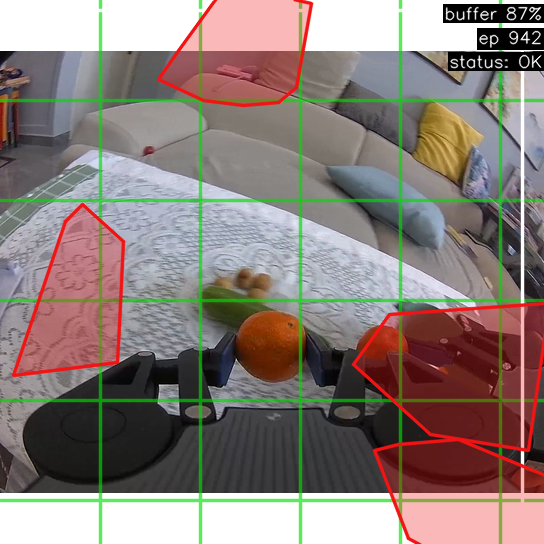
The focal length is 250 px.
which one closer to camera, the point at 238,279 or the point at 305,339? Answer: the point at 305,339
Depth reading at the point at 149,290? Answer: 283 mm
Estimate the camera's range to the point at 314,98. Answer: 1038 mm
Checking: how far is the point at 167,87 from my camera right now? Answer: 1105 mm
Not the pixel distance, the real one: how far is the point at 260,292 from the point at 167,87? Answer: 1538 mm
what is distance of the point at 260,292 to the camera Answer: 315 mm
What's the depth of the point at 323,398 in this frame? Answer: 258 mm
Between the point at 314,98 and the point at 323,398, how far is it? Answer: 1310 mm
